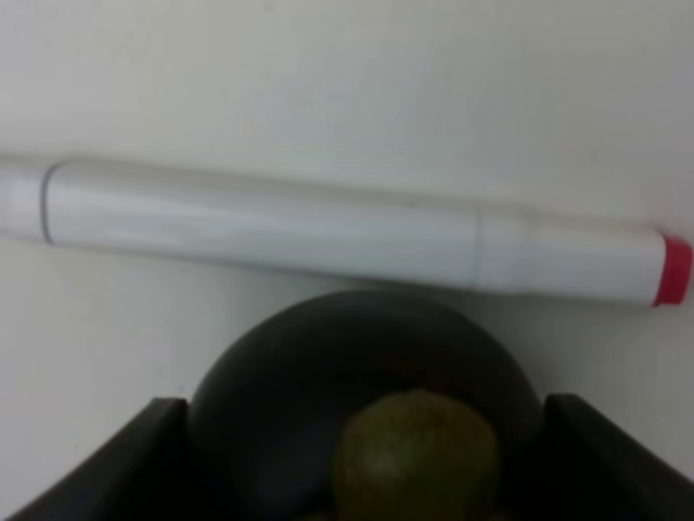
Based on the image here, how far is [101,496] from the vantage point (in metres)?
0.085

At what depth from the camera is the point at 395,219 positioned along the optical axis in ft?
0.394

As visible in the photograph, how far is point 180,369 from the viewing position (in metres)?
0.145

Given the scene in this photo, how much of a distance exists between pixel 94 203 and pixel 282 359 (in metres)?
0.052

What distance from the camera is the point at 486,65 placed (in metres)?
0.121

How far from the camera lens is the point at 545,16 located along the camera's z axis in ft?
0.387

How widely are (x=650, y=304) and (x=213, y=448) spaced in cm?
8.2

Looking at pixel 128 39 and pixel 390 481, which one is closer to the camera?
pixel 390 481

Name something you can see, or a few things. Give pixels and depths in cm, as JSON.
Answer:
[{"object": "dark mangosteen", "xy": [313, 379], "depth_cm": 9.2}]

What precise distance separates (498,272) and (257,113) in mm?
55

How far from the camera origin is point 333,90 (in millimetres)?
125

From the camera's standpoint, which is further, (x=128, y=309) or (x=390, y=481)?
(x=128, y=309)

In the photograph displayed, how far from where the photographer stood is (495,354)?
0.103 metres

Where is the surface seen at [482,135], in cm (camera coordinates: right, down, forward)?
(2.6, -2.5, 12.5)

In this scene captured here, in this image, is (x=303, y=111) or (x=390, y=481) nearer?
(x=390, y=481)

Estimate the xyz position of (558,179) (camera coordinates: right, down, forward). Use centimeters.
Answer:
(4.1, -1.7, 12.6)

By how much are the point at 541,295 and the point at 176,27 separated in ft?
0.289

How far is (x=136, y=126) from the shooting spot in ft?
0.425
